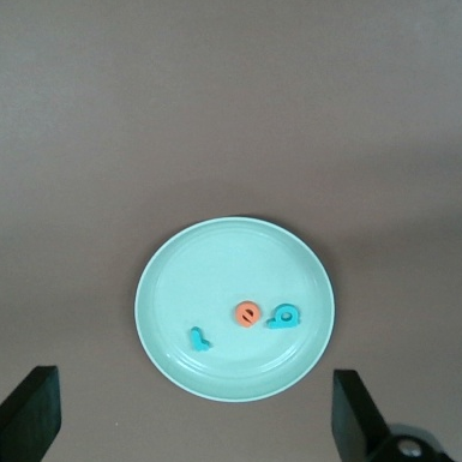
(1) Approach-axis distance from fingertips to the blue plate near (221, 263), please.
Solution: 12 inches forward.
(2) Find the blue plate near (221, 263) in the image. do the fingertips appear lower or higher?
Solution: The fingertips are lower in the image.
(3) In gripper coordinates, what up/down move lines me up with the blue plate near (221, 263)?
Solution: 1 inch down.
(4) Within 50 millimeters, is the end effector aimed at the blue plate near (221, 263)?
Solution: yes
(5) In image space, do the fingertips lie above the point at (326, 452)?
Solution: Yes.
